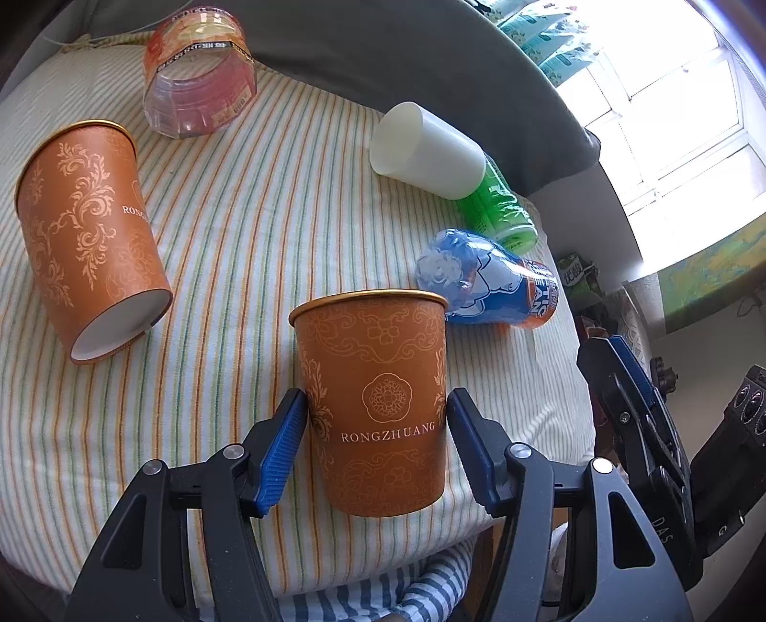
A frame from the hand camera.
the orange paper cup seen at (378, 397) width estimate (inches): 2.0
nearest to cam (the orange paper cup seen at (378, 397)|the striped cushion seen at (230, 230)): orange paper cup
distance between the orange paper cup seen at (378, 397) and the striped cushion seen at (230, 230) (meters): 0.127
